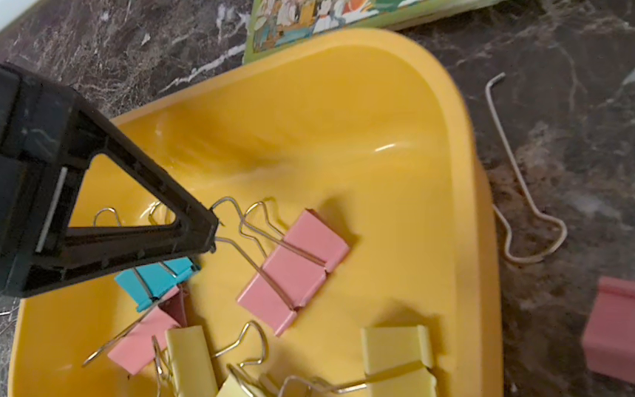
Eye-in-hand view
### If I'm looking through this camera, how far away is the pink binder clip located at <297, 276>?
Around 22.7 centimeters.

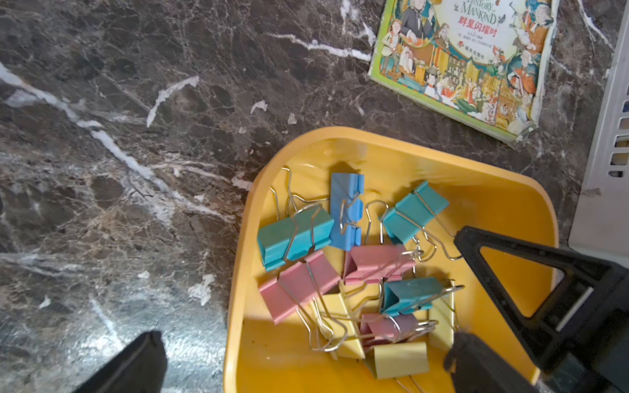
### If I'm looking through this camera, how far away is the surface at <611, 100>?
Around 36.7 centimeters.

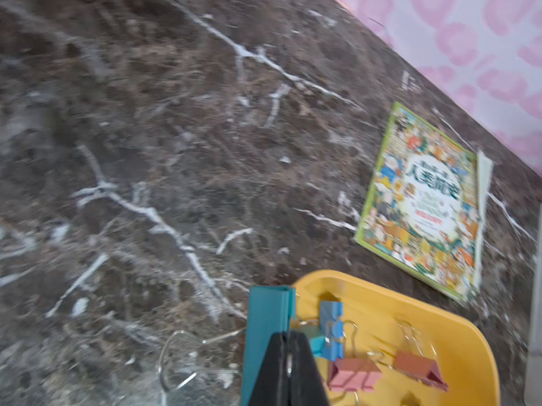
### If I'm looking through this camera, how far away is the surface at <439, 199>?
Around 36.8 centimeters.

